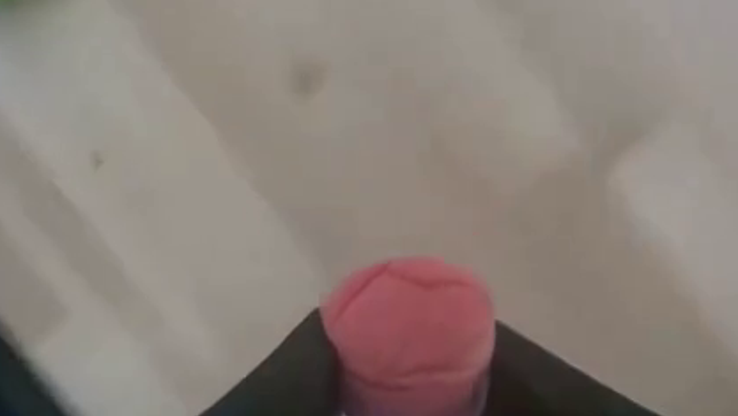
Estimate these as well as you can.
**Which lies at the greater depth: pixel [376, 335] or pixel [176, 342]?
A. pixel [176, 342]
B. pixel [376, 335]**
A

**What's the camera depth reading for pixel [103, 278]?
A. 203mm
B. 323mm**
B

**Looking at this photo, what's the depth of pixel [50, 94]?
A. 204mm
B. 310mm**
B

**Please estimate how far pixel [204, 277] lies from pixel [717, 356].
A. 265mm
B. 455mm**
A

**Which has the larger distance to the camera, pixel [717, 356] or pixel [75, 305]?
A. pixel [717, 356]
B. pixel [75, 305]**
B

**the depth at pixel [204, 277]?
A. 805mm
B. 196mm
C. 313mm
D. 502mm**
C

